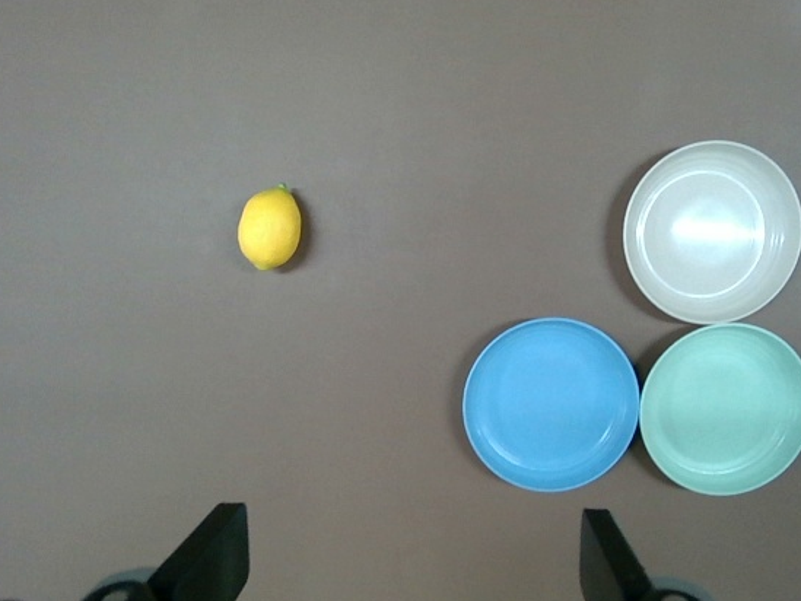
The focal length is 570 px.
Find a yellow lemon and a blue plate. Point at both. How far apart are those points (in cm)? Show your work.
Yellow lemon: at (270, 229), depth ~ 57.3 cm
Blue plate: at (552, 403), depth ~ 64.8 cm
Offset across the image ~ 35.2 cm
Depth offset = 64.8 - 57.3 = 7.5 cm
Straight-line distance = sqrt(offset across the image**2 + depth offset**2) = sqrt(35.2**2 + 7.5**2) = 36.0 cm
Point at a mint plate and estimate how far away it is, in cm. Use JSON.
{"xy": [727, 409], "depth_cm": 64.8}
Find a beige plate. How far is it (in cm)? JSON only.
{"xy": [715, 229], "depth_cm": 62.8}
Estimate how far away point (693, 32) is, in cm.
61.4
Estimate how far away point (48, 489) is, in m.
0.66
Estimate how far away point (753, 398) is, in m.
0.65
